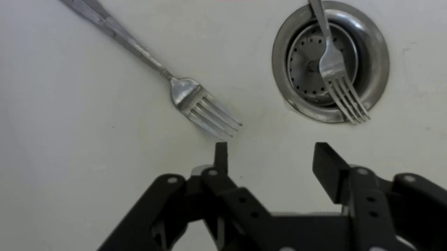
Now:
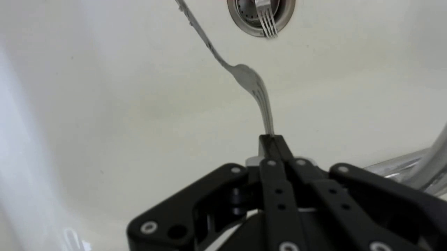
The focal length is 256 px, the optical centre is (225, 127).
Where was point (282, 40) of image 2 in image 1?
[377, 121]
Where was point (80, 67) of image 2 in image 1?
[23, 212]
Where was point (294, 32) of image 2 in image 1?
[395, 107]
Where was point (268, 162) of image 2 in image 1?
on the gripper
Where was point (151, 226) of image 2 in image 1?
on the gripper
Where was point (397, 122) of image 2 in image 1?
out of view
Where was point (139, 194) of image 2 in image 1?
out of view
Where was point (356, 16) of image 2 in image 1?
out of view
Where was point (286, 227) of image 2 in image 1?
on the gripper
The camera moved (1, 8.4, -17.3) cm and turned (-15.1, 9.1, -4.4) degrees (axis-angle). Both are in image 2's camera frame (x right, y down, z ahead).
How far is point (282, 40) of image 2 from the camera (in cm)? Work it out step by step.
Same point in image 1: (377, 121)
Lens distortion: small
With the camera's turn undone = (377, 121) rotated by (15.1, -9.1, 4.4) degrees = (333, 65)
Parallax in x = 333 - 282 = 51 px
Pixels from centre = 333 - 225 = 108 px
Depth = (focal length * move right - pixels from centre * move ahead) / parallax = (256 * 1 - 108 * (-17.3)) / 51 = (256 - (-1868.4)) / 51 = 2124.4 / 51 = 41.7 cm
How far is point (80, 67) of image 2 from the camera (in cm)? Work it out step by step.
Same point in image 1: (23, 212)
Lens distortion: small
With the camera's turn undone = (23, 212) rotated by (15.1, -9.1, 4.4) degrees = (-45, 130)
Parallax in x = -45 - 80 = -125 px
Pixels from centre = -45 - 225 = -270 px
Depth = (focal length * move right - pixels from centre * move ahead) / parallax = (256 * 1 - (-270) * (-17.3)) / (-125) = (256 - 4671) / (-125) = -4415 / (-125) = 35.3 cm
